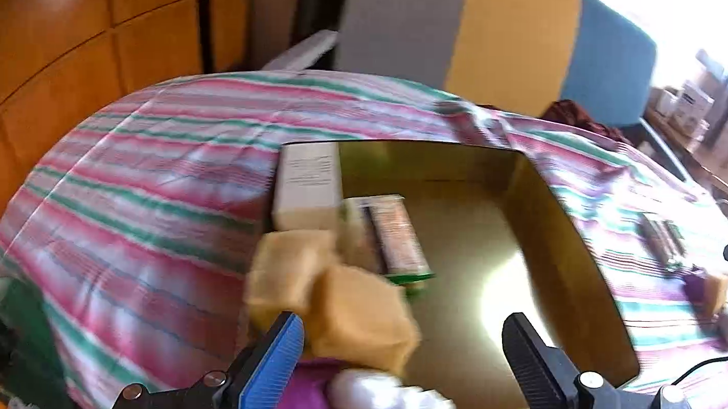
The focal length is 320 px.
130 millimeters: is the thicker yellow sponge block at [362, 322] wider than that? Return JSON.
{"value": false}

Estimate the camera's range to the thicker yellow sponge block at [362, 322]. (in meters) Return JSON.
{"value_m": 0.174}

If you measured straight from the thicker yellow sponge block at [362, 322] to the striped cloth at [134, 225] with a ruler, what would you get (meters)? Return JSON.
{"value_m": 0.276}

